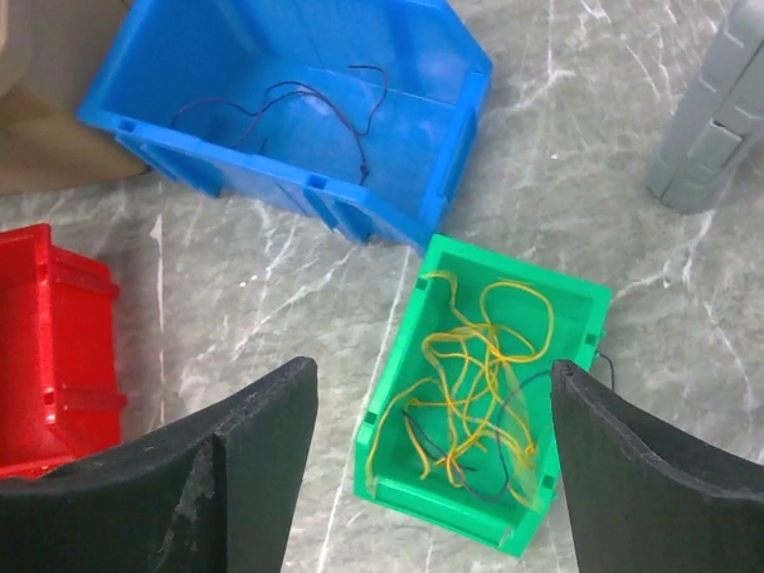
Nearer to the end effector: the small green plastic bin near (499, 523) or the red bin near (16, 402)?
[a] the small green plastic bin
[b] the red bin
[a]
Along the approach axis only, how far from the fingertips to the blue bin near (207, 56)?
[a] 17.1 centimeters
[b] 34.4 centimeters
[b]
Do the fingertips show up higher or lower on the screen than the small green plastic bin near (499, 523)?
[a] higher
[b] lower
[a]
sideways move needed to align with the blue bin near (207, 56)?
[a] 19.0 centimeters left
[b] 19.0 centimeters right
[a]
